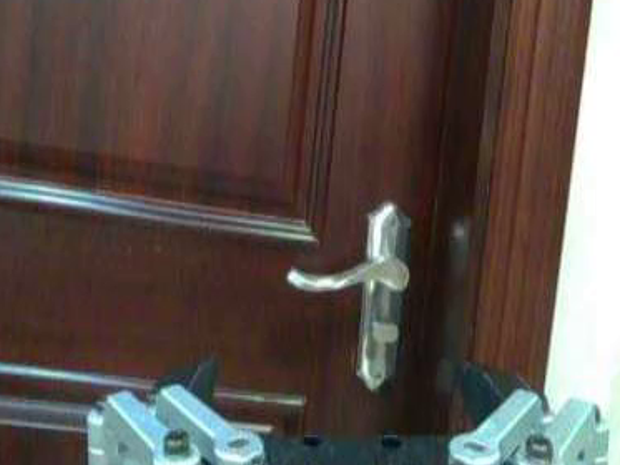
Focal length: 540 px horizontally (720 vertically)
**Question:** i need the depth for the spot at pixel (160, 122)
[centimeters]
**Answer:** Close to 53.4 centimeters.

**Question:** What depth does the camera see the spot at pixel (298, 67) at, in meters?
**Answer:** It's roughly 0.542 meters from the lens.

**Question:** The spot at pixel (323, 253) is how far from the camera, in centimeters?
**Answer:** It's 56.3 centimeters away.

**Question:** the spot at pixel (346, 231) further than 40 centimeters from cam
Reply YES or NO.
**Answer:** YES

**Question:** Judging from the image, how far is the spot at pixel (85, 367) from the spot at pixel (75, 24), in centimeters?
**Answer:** Close to 25.5 centimeters.

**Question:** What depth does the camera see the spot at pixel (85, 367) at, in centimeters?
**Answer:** 54.9 centimeters from the camera.

